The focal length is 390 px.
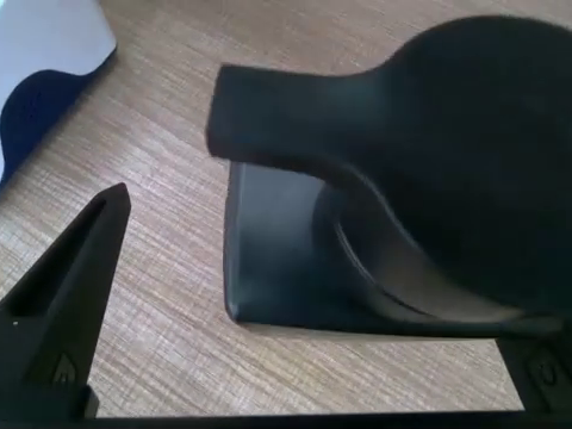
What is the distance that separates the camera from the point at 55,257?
0.08m

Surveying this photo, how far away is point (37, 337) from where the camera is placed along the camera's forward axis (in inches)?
2.65

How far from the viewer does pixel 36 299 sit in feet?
0.25

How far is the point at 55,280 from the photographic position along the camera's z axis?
8.1 cm

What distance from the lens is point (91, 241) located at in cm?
8.9

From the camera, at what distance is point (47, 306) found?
7.6cm

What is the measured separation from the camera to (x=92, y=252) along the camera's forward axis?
0.287 ft
